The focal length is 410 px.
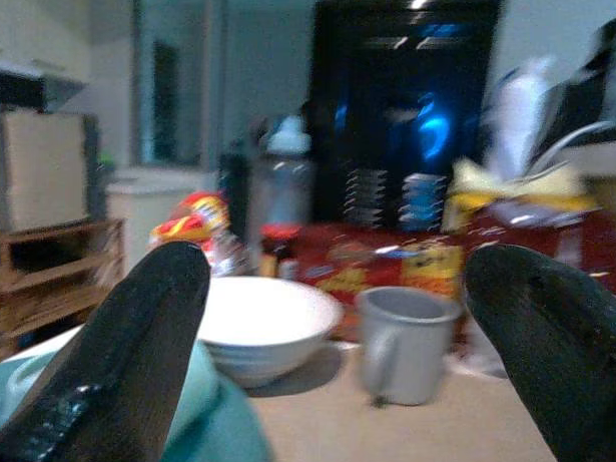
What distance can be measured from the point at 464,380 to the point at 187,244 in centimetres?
36.5

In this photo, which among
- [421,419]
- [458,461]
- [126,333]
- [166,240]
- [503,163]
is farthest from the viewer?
[503,163]

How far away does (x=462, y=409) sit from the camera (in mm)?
335

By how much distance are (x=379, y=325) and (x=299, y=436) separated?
10.4 centimetres

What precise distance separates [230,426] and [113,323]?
22.3cm

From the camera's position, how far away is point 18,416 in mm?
51

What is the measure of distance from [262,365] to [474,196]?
0.335m

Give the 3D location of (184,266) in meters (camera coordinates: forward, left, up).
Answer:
(0.084, 0.025, -0.007)

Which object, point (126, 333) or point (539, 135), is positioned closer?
point (126, 333)

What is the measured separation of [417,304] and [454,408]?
9.3cm

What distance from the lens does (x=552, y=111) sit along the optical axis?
610mm

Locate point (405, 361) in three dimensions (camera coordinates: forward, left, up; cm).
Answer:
(32.8, -7.8, -10.5)

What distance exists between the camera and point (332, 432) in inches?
11.71

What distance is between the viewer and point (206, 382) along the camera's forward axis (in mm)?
252

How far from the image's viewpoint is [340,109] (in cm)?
63.0

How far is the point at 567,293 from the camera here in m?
0.069

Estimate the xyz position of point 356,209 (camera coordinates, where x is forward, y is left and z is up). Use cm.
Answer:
(63.8, -7.5, 3.3)

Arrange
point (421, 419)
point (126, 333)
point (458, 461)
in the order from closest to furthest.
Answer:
point (126, 333) < point (458, 461) < point (421, 419)

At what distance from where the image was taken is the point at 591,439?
64mm

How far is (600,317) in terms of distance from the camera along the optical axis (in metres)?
0.063

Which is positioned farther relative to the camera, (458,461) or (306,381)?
(306,381)

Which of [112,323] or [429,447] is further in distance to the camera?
[429,447]

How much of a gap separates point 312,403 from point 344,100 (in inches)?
17.91
